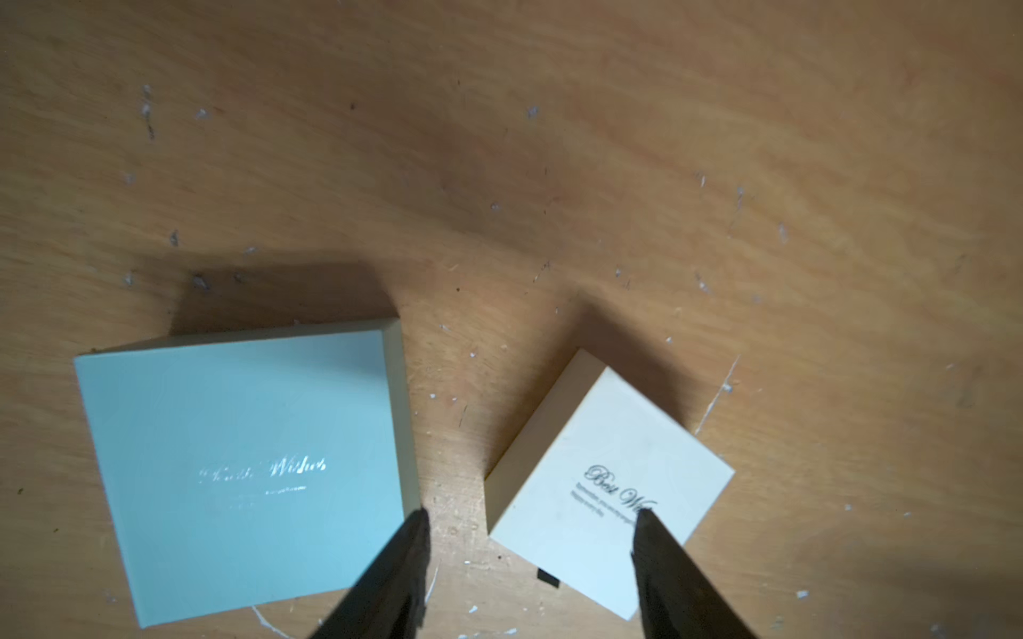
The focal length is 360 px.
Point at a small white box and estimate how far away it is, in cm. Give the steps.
Pixel: (602, 458)
Edge pixels: (543, 569), (658, 408)
Size in pixels = √((658 − 543)² + (569 − 408)²) = 198 px
Actual size ≈ 8.0 cm
Depth = focal length × actual size / size in pixels = 360 × 8.0 / 198 = 14.5 cm
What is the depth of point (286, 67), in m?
0.142
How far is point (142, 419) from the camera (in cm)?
11.9
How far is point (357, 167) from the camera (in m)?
0.151
